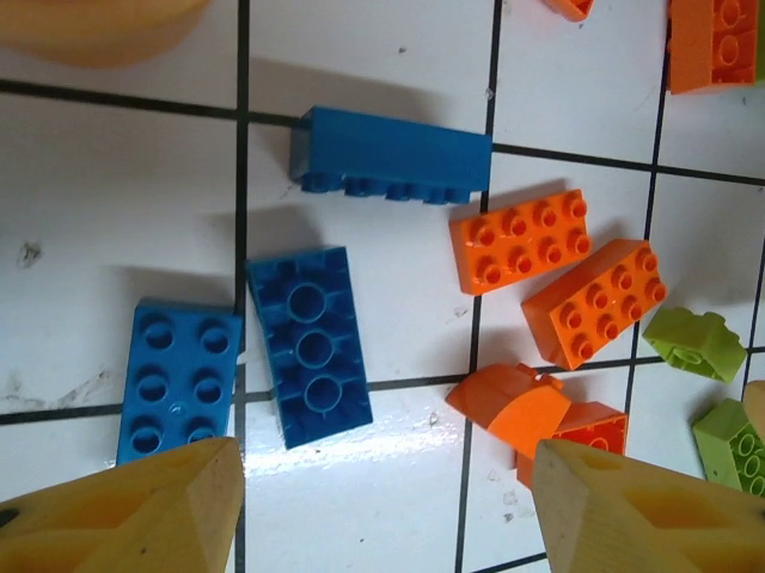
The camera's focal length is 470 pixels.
[request] Robot self-check: advance 300mm in gripper direction; still short of the tile at pixel x=577, y=84? Return a boolean.
[reply] false
[request] Robot self-check: advance 200mm in gripper direction; still short of the orange brick at pixel x=508, y=245? Return a boolean.
[reply] false
[request] Is the orange brick at pixel x=508, y=245 on the gripper's right or left side? Reply in plain English.
[reply] Right!
